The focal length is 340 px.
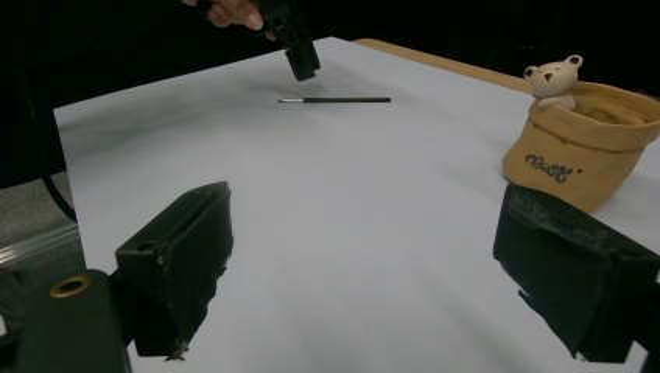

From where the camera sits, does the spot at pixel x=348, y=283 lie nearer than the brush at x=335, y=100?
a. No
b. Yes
b

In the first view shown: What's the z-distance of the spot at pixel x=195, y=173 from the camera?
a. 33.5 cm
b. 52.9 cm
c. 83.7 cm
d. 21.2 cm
a

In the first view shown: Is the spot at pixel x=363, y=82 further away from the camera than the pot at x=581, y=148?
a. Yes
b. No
a

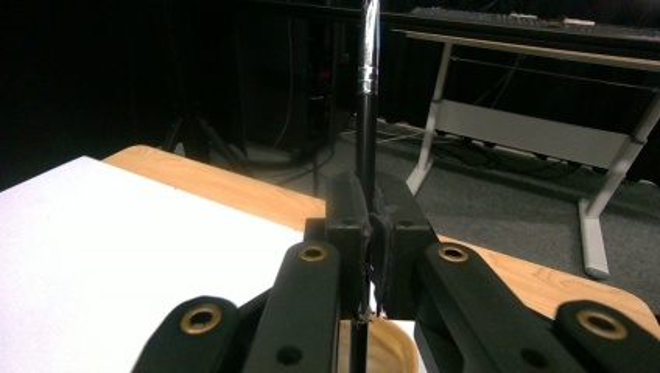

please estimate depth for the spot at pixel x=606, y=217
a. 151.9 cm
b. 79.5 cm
a

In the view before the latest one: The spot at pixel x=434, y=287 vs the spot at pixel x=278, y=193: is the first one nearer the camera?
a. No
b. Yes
b

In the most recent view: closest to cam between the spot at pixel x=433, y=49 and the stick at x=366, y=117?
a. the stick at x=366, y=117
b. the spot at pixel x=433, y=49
a

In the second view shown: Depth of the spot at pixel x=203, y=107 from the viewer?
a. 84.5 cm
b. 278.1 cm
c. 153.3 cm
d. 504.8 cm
c

